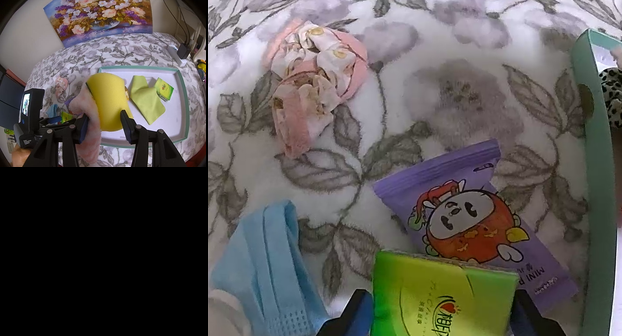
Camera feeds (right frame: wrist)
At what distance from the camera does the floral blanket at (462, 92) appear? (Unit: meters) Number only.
0.163

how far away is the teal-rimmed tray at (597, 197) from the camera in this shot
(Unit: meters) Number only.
0.130

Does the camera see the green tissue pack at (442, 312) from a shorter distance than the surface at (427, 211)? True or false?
True.

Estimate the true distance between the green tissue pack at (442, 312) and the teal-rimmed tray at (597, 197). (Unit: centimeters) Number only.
11.1

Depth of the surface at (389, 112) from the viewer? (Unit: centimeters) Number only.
15.9

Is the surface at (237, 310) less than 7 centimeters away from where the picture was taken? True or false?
False.

